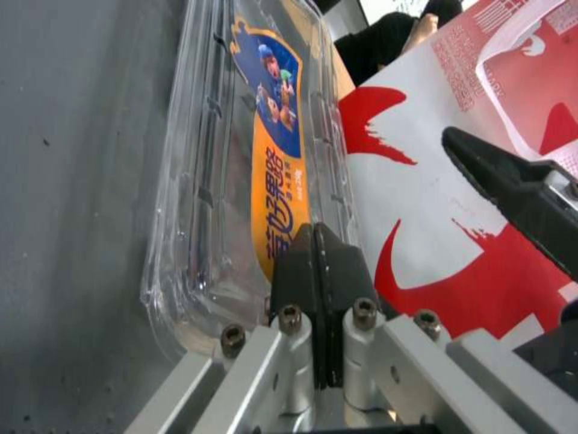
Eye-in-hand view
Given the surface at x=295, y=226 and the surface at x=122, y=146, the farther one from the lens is the surface at x=295, y=226.
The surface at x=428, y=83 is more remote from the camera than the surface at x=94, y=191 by 217mm.
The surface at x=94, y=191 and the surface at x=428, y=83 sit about 323mm from each other.
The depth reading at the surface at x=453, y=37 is 314mm.
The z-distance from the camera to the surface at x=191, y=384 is 78mm.
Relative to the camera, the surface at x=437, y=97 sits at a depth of 304mm.
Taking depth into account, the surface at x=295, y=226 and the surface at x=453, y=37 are 279mm apart.
